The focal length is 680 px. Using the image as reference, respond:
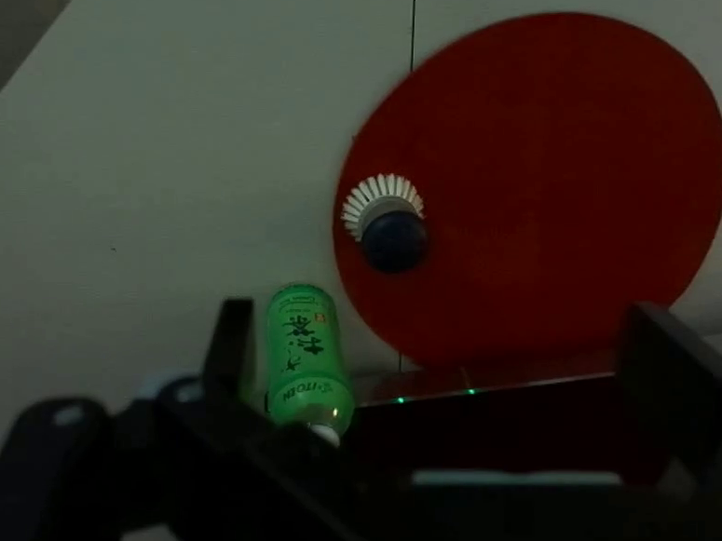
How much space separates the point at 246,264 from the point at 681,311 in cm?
44.7

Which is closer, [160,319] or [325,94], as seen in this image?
[325,94]

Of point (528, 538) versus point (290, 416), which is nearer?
point (528, 538)

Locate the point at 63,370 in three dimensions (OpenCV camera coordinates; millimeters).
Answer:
(-296, 99, 664)

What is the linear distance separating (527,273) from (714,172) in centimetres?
18.9

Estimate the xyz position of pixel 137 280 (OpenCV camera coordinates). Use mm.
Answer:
(-210, 10, 629)

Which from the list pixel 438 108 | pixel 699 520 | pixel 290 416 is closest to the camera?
pixel 699 520

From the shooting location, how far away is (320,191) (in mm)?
610

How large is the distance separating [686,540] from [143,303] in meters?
0.613

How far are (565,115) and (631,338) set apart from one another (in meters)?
0.482

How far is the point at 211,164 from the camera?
585 mm

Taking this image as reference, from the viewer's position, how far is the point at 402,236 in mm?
558

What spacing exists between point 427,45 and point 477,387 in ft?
1.074

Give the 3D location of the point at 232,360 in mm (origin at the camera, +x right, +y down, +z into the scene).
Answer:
(-24, 17, 127)

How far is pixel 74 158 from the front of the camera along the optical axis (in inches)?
22.32

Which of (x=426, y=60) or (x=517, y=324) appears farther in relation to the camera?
(x=517, y=324)

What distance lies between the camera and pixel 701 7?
22.76 inches

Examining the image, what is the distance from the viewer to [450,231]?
641mm

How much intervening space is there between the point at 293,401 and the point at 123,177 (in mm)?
247

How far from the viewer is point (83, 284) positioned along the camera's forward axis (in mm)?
624

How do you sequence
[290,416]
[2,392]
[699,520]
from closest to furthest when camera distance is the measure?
[699,520] → [290,416] → [2,392]

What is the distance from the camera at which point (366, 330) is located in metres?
0.684

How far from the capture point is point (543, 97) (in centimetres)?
59.5
